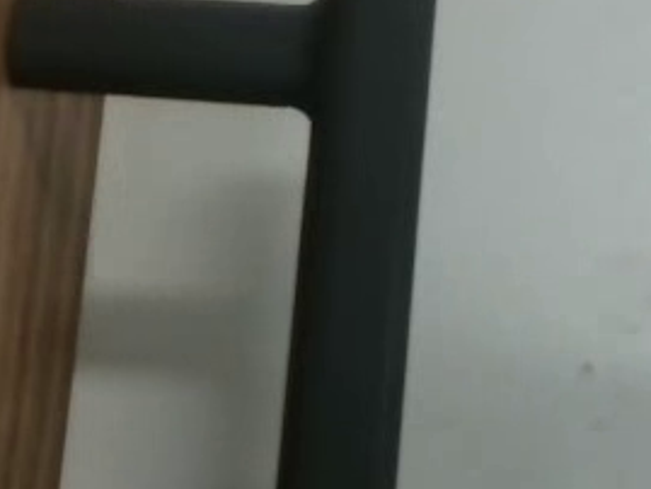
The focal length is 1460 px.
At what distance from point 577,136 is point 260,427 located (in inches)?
3.02

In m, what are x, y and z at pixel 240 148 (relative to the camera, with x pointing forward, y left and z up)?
(0.268, 0.015, 0.017)

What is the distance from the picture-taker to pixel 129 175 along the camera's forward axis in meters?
0.268

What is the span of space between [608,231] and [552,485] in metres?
0.046

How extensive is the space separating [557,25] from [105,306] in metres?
0.096

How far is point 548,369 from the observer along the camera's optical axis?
0.254 m

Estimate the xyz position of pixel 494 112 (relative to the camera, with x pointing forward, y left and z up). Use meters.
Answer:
(0.266, -0.030, 0.024)

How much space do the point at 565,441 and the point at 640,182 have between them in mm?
48

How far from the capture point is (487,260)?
260 mm

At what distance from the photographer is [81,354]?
261 mm

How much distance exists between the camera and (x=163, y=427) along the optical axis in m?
0.257

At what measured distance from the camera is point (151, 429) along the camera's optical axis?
10.12 inches

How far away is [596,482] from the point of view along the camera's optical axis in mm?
249

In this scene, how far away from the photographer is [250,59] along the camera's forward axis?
0.183 metres

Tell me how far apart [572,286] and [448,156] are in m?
0.032

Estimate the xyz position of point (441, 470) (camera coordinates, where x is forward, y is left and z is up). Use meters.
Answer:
(0.252, -0.020, -0.039)

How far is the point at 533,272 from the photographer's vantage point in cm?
25.8
